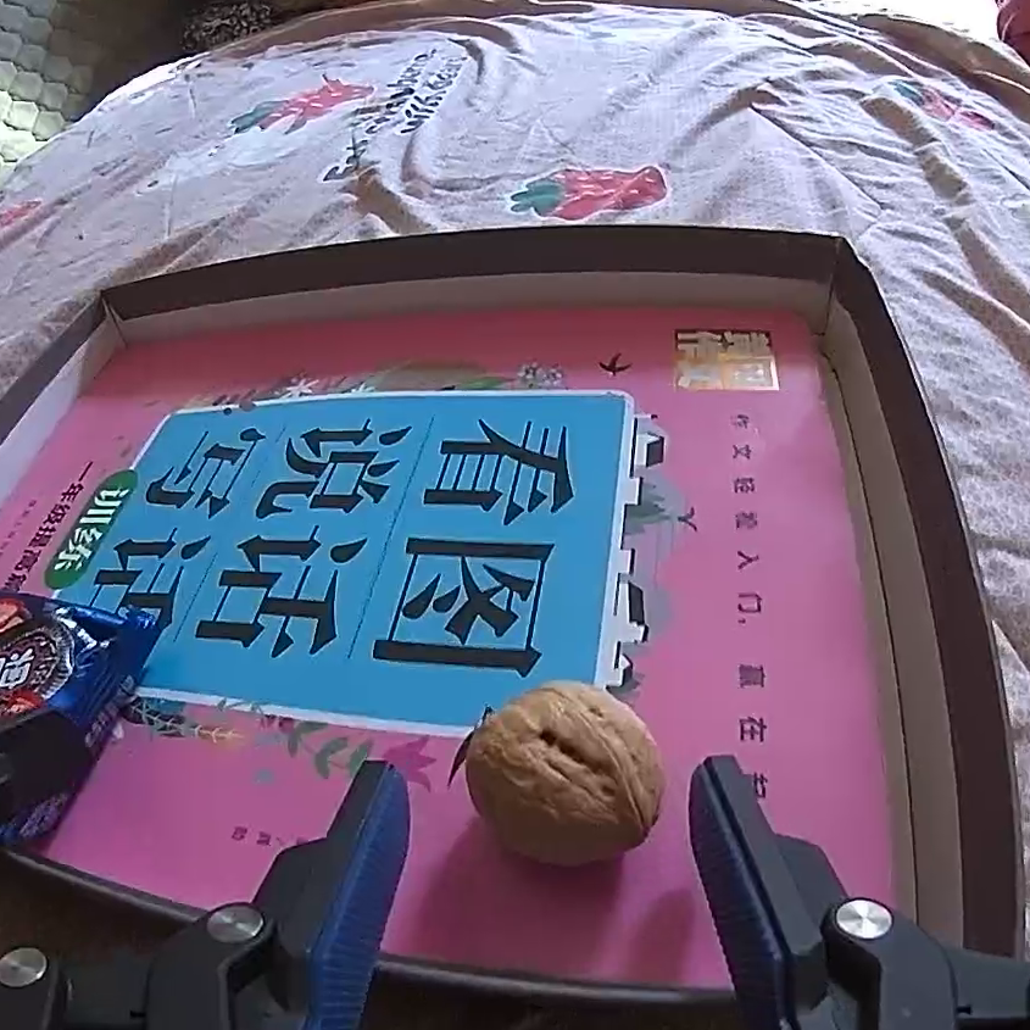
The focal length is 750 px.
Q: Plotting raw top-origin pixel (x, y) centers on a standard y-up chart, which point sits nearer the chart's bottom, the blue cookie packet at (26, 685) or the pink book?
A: The pink book
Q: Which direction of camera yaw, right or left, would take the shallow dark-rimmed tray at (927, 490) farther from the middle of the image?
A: Left
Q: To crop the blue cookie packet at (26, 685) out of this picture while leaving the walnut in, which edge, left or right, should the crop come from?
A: Left
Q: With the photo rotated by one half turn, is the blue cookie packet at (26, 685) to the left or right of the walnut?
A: Right
